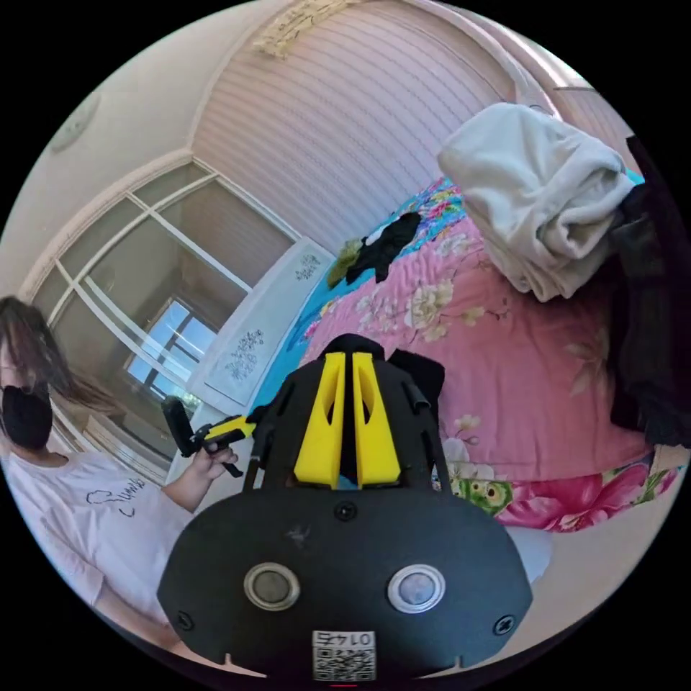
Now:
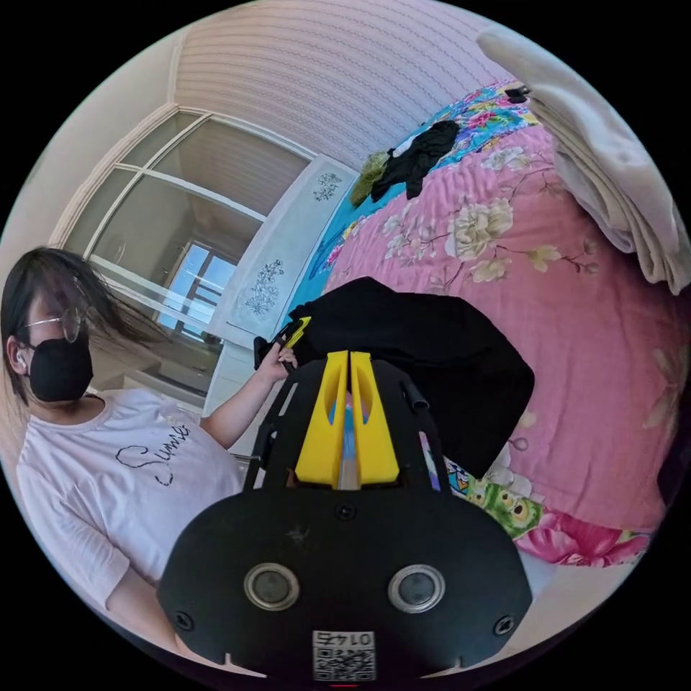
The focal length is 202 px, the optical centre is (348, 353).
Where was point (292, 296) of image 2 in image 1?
[269, 365]
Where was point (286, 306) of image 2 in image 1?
[263, 375]
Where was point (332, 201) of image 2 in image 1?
[310, 281]
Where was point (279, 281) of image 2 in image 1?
[258, 350]
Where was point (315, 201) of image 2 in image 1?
[296, 280]
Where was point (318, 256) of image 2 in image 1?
[296, 330]
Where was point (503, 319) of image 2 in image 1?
[447, 363]
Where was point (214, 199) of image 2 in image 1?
[207, 263]
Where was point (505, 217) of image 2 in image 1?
[448, 293]
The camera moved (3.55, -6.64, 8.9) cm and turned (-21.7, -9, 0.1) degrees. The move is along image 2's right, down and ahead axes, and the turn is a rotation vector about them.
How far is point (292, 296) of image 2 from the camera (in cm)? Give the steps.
Same point in image 1: (269, 365)
Lens distortion: small
Without the rotation = (269, 365) rotated by (21.7, 9, -0.1) degrees = (301, 287)
Shift in x = 301 - 292 = 9 px, too small to triangulate
Depth by eye ≈ 140.0 cm
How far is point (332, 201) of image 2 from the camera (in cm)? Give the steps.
Same point in image 1: (310, 281)
Lens distortion: too large to triangulate
Depth by eye ≈ 146.2 cm
